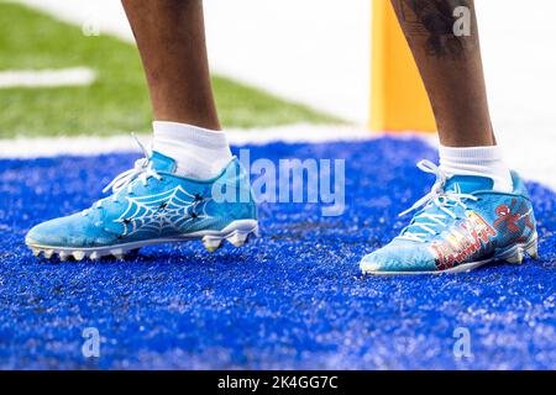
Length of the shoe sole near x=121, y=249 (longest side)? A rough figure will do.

0.3 m

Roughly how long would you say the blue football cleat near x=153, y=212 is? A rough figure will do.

0.3 m

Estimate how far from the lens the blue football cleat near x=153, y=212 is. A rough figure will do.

2.1 m

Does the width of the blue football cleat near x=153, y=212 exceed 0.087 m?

yes

